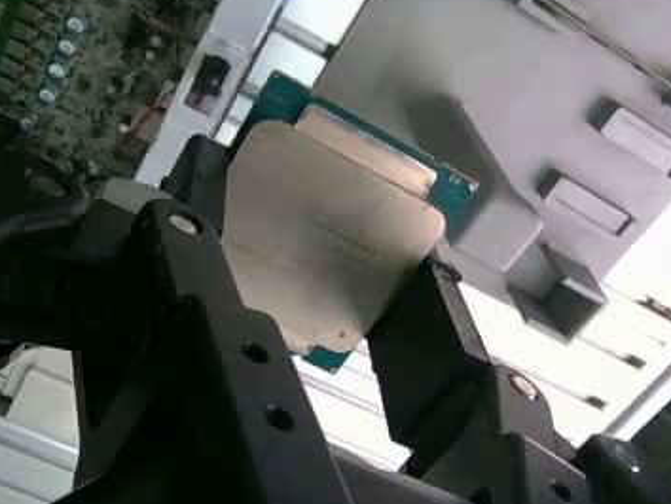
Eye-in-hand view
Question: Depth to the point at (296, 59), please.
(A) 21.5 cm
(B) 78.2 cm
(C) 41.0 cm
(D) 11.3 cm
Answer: (C)

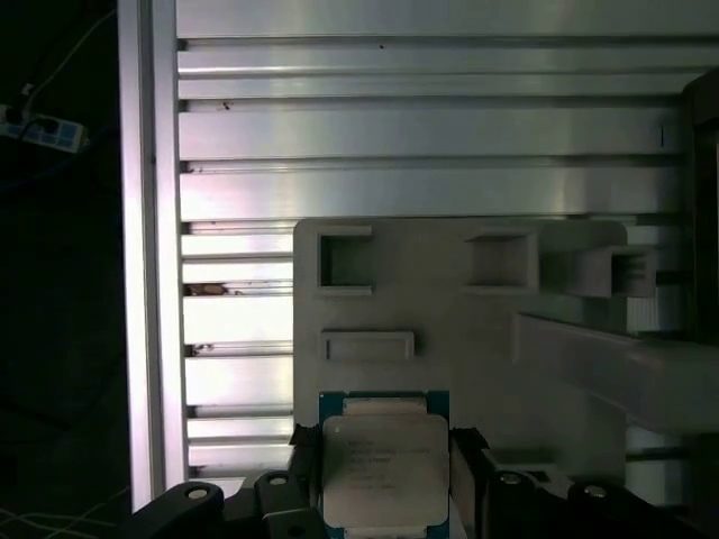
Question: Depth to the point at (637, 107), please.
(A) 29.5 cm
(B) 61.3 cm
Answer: (A)

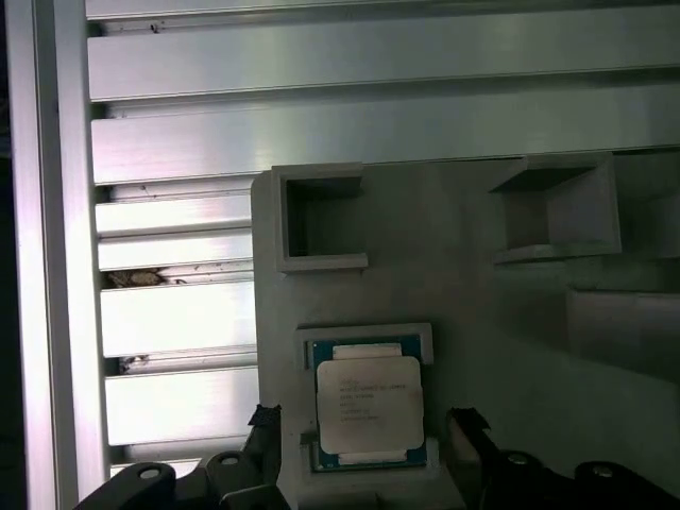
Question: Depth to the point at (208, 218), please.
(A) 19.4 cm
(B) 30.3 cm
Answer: (A)

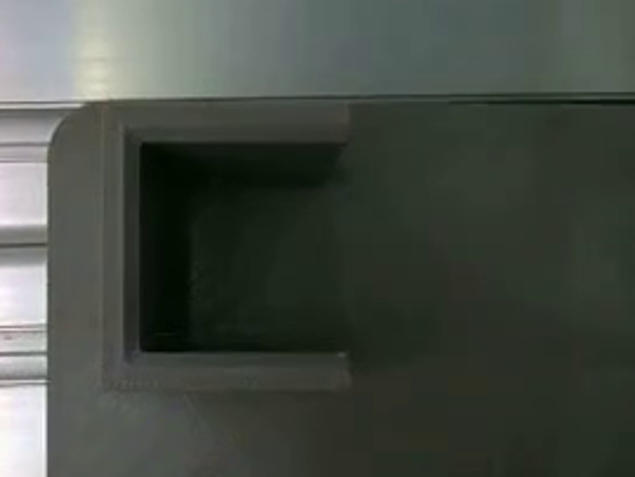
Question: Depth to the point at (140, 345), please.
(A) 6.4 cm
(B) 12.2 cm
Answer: (B)

